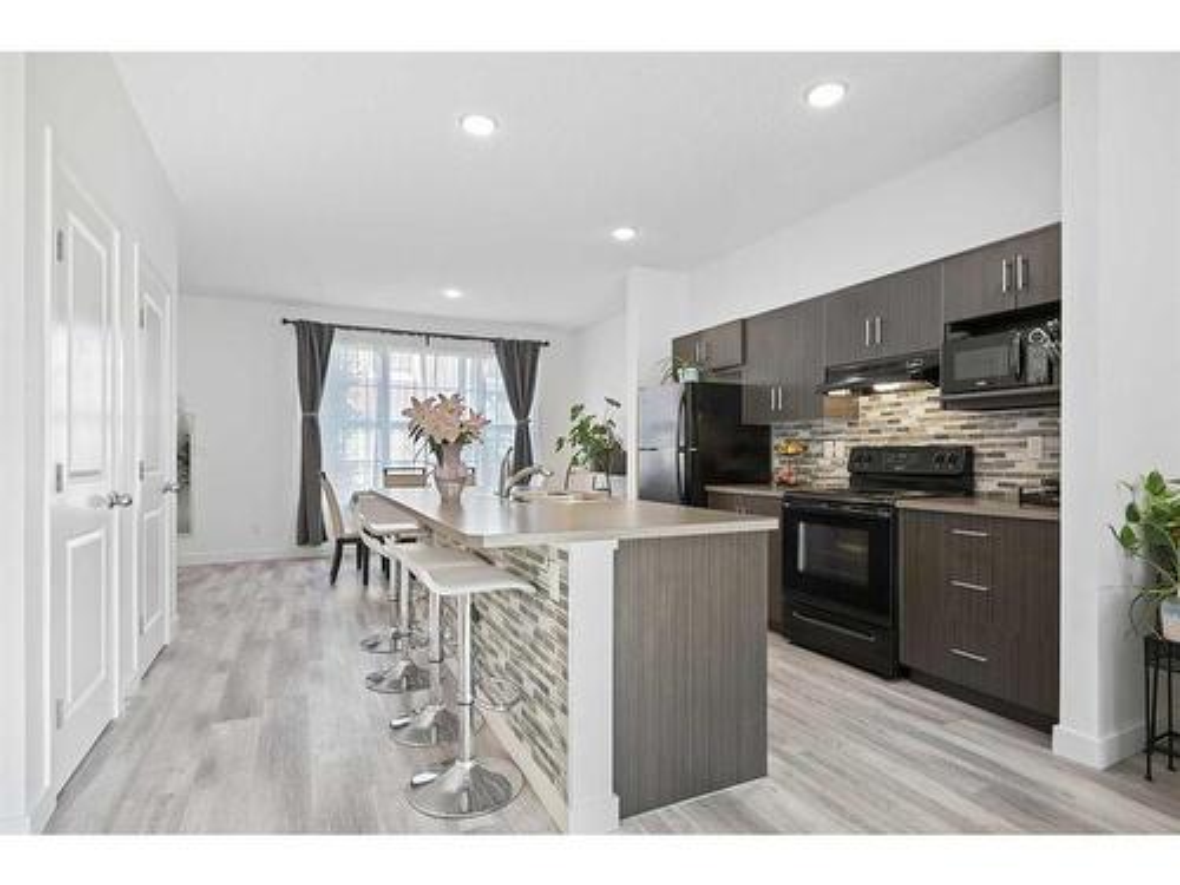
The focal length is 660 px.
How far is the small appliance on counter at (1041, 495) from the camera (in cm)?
294.1
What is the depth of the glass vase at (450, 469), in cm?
313.1
